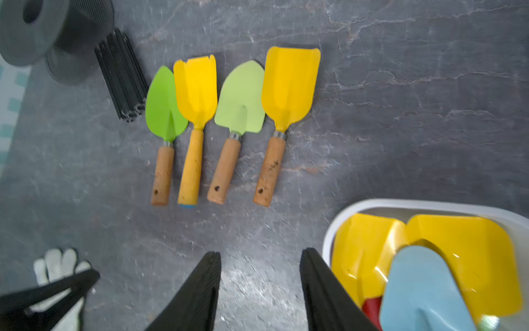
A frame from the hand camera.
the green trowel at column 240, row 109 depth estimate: 268 millimeters
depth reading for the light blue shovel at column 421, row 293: 179 millimeters
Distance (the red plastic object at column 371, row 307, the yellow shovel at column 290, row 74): 261 millimeters
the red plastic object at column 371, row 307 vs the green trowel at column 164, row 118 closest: The red plastic object
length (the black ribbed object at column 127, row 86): 153 millimeters
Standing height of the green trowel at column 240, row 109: 36 millimeters
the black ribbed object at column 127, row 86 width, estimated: 65 millimeters
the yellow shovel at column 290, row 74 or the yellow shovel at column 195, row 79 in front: The yellow shovel at column 290, row 74
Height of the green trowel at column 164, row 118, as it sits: 33 millimeters
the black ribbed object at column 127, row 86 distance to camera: 307 millimeters
